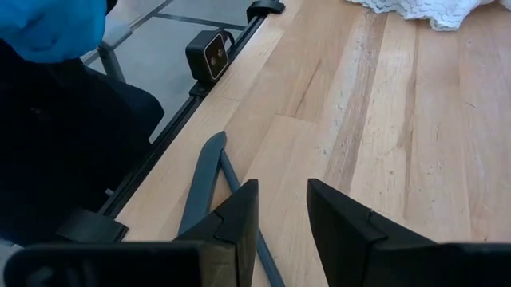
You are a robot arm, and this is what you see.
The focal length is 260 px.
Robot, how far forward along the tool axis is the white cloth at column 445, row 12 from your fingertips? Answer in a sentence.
Counting only the direction the gripper points, the white cloth at column 445, row 12 is ahead of the jaw tips by 12.3in.
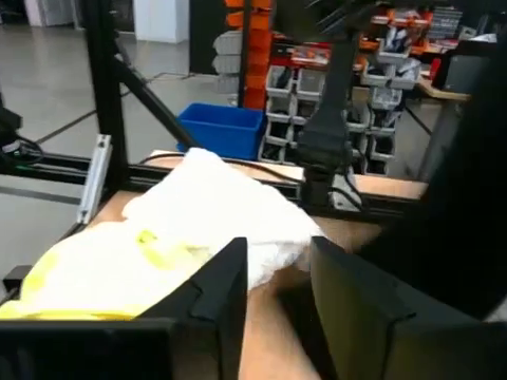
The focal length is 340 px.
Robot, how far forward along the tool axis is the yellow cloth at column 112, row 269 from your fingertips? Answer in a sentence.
Counting only the direction the gripper points, the yellow cloth at column 112, row 269 is ahead of the jaw tips by 8.7in.
